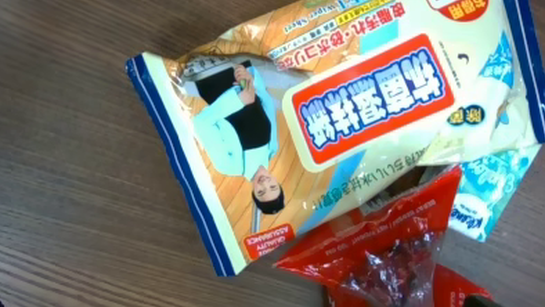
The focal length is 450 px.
Input: Check which of the surface at (358,7) and the surface at (457,249) is farther from the camera. Answer in a sentence.
Output: The surface at (457,249) is more distant.
Input: Estimate the real-world distance between the surface at (51,205) and the surface at (455,177). I need it in cm. Tell me briefly.
Output: Roughly 22.9 cm in a straight line.
Input: Is the surface at (166,97) in excess of 50 cm from the lens? True or false?
Output: false
Input: Distance of the surface at (332,20) from the lens? I need it in cm. Answer in a sentence.
Output: The surface at (332,20) sits about 24.4 cm away.
Input: Estimate depth: the surface at (228,80). I need it in cm. Answer in a sentence.
Output: I'd estimate 22.7 cm.
Input: distance camera the surface at (455,177)
I need it in cm. Answer in a sentence.
Output: The depth is 24.5 cm.
